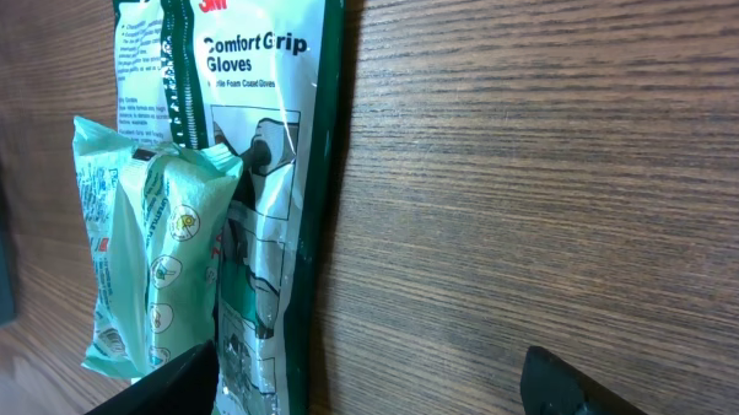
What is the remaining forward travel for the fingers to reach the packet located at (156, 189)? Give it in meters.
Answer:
Approx. 0.061 meters.
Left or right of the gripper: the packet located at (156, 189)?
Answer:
That's left.
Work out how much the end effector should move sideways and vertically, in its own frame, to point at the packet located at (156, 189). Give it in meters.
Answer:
Go 0.076 meters left and 0.022 meters up.
